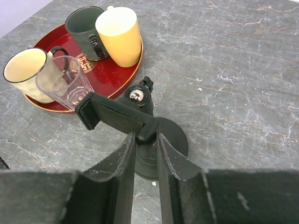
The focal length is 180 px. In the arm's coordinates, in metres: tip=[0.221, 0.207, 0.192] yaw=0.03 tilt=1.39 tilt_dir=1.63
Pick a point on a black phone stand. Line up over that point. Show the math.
Black phone stand: at (140, 100)
Going straight down, the gripper lands at: (146, 137)
Gap right in the picture ~ -0.007 m
Gap up in the picture ~ 0.039 m
Picture right, in the arm's axes = (cos(yaw), sin(yaw)) = (cos(0.03), sin(0.03)) = (1.000, 0.030)
Picture up, in the arm's axes = (-sin(yaw), cos(yaw)) = (-0.030, 1.000)
Move = gap right * picture right + gap up * picture up = -0.007 * (1.000, 0.030) + 0.039 * (-0.030, 1.000) = (-0.008, 0.039) m
Target = tip + move = (0.221, 0.207) + (-0.008, 0.039) = (0.213, 0.246) m
Distance to move = sqrt((-0.008)**2 + 0.039**2) = 0.040 m
Lined up already (within 0.02 m)? 0.040 >= 0.02, so no
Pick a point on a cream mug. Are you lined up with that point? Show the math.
Cream mug: at (26, 72)
Going straight down, the gripper lands at: (146, 137)
Gap right in the picture ~ -0.266 m
Gap up in the picture ~ 0.201 m
Picture right, in the arm's axes = (cos(yaw), sin(yaw)) = (cos(0.03), sin(0.03)) = (1.000, 0.030)
Picture up, in the arm's axes = (-sin(yaw), cos(yaw)) = (-0.030, 1.000)
Move = gap right * picture right + gap up * picture up = -0.266 * (1.000, 0.030) + 0.201 * (-0.030, 1.000) = (-0.272, 0.193) m
Target = tip + move = (0.221, 0.207) + (-0.272, 0.193) = (-0.051, 0.400) m
Distance to move = sqrt((-0.272)**2 + 0.193**2) = 0.334 m
Lined up (within 0.02 m)? 0.334 >= 0.02, so no
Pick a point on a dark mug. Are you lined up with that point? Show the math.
Dark mug: at (84, 26)
Going straight down, the gripper lands at: (146, 137)
Gap right in the picture ~ -0.164 m
Gap up in the picture ~ 0.333 m
Picture right, in the arm's axes = (cos(yaw), sin(yaw)) = (cos(0.03), sin(0.03)) = (1.000, 0.030)
Picture up, in the arm's axes = (-sin(yaw), cos(yaw)) = (-0.030, 1.000)
Move = gap right * picture right + gap up * picture up = -0.164 * (1.000, 0.030) + 0.333 * (-0.030, 1.000) = (-0.174, 0.328) m
Target = tip + move = (0.221, 0.207) + (-0.174, 0.328) = (0.047, 0.535) m
Distance to move = sqrt((-0.174)**2 + 0.328**2) = 0.371 m
Lined up (within 0.02 m)? 0.371 >= 0.02, so no
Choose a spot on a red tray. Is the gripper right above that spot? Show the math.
Red tray: at (109, 79)
Going straight down, the gripper lands at: (146, 137)
Gap right in the picture ~ -0.110 m
Gap up in the picture ~ 0.215 m
Picture right, in the arm's axes = (cos(yaw), sin(yaw)) = (cos(0.03), sin(0.03)) = (1.000, 0.030)
Picture up, in the arm's axes = (-sin(yaw), cos(yaw)) = (-0.030, 1.000)
Move = gap right * picture right + gap up * picture up = -0.110 * (1.000, 0.030) + 0.215 * (-0.030, 1.000) = (-0.116, 0.212) m
Target = tip + move = (0.221, 0.207) + (-0.116, 0.212) = (0.105, 0.419) m
Distance to move = sqrt((-0.116)**2 + 0.212**2) = 0.242 m
Lined up (within 0.02 m)? 0.242 >= 0.02, so no
